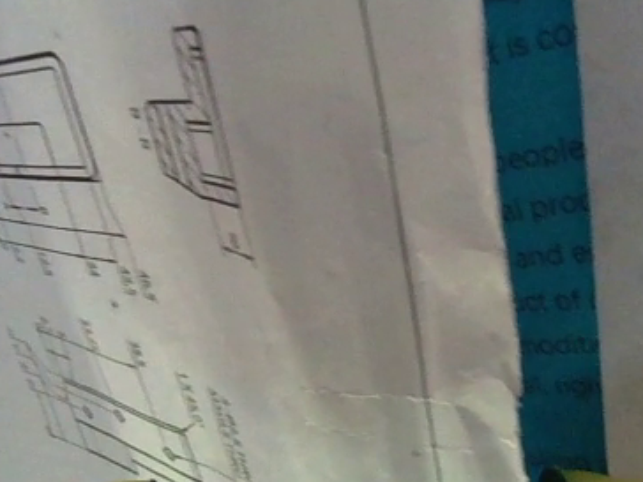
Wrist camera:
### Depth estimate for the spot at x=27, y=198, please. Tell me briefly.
14.3 cm.

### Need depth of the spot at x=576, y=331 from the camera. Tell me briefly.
Approximately 8.8 cm.

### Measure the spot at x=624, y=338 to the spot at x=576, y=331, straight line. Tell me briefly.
Straight line: 0.6 cm.

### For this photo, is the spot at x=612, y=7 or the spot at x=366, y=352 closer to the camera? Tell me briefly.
It looks like the spot at x=612, y=7 is nearer.

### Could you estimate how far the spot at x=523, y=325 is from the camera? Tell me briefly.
I'd say 9.2 cm.

